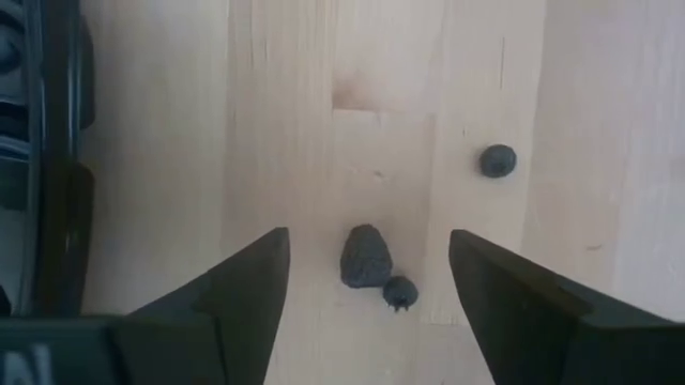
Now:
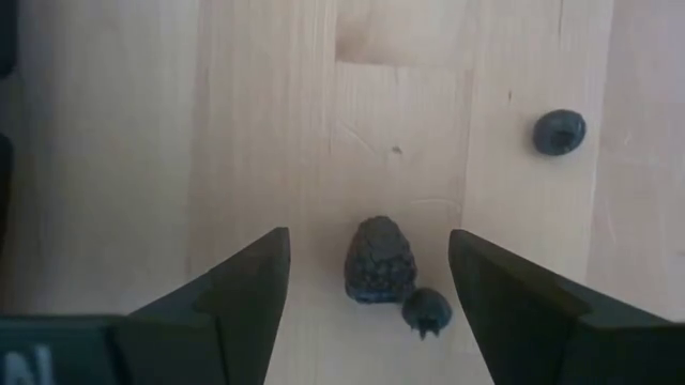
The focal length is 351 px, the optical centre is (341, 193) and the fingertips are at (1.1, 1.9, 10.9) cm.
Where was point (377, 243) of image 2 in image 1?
[363, 243]
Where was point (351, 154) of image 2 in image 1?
[345, 178]
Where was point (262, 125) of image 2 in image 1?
[277, 156]
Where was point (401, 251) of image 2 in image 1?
[381, 249]
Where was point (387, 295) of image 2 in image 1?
[371, 281]
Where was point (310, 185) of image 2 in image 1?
[314, 202]
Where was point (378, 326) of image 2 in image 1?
[364, 305]
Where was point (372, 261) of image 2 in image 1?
[359, 257]
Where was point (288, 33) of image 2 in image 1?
[296, 87]
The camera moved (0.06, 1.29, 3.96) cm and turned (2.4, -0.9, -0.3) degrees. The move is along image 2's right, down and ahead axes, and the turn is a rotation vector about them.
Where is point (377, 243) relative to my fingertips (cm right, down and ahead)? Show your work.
In image 1: (363, 243)
Lens distortion: small, but there's too little parallax to triangulate reliably
Estimated depth ≈ 10.9 cm
Right of the camera = (x - centre x) * depth / focal length = (377 - 341) * 10.9 / 351 = 1.1 cm
Down from the camera = (y - centre y) * depth / focal length = (243 - 193) * 10.9 / 351 = 1.6 cm
Offset = (right, down, depth) - fingertips = (1.1, 1.6, 10.9) - (1.1, 1.9, 10.9) = (0.0, -0.3, 0.0) cm
If I closed now, would that point be between the fingertips? yes
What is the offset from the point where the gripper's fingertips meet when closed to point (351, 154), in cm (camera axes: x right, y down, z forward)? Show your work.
In image 1: (345, 178)
Lens distortion: small
Without the rotation = (345, 178) rotated by (-2.4, 0.9, 0.3) degrees = (351, 193)
Disparity in y = 193 - 154 = 39 px
Pixels from centre = 193 - 193 = 0 px
Depth = (focal length * move down - pixels from centre * move ahead) / disparity = (351 * 1.29 - 0 * 3.96) / 39 = (452.79 - 0) / 39 = 452.79 / 39 = 11.6 cm
Right of the camera = (x - centre x) * depth / focal length = (351 - 341) * 11.6 / 351 = 0.3 cm
Down from the camera = (y - centre y) * depth / focal length = (154 - 193) * 11.6 / 351 = -1.3 cm
Offset = (right, down, depth) - fingertips = (0.3, -1.3, 11.6) - (1.1, 1.9, 10.9) = (-0.8, -3.2, 0.7) cm
If I closed now, would that point be between the fingertips? no
